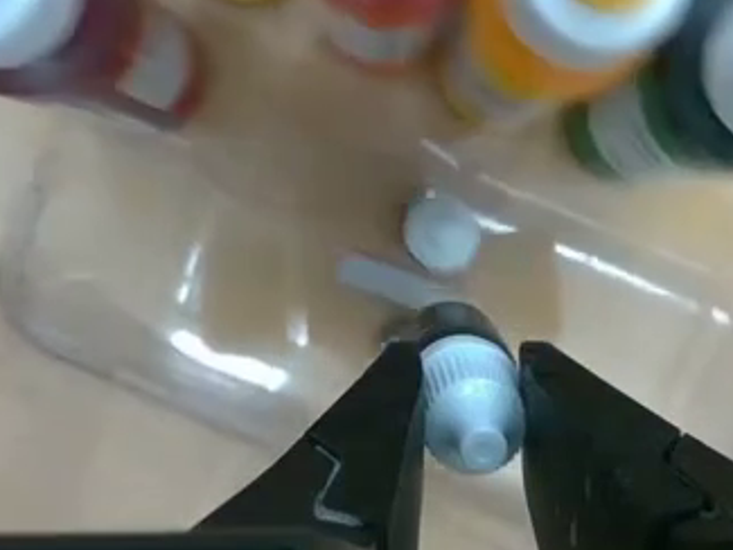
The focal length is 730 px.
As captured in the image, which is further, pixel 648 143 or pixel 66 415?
pixel 66 415

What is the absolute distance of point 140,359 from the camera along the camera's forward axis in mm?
216

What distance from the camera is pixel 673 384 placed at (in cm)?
21.6

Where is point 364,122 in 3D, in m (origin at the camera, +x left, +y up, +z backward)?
(0.000, 0.044, -0.210)

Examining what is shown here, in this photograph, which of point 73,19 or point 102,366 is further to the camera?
point 102,366

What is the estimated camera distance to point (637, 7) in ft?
0.356

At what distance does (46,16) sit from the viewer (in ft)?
0.378

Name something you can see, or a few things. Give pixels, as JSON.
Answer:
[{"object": "clear container", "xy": [127, 316]}]

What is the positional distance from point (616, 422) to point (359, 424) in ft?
0.092

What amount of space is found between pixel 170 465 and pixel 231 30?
0.127 meters

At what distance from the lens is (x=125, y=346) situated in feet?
0.708

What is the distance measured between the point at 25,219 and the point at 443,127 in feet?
0.398

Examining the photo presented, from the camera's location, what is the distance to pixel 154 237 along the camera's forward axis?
0.213 meters

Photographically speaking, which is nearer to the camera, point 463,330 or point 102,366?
point 463,330

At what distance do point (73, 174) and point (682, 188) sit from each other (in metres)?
0.176

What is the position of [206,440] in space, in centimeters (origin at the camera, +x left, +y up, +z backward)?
(4.6, -4.8, -21.8)

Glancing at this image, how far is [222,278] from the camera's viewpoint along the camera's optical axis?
214mm

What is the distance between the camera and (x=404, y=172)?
0.211 metres
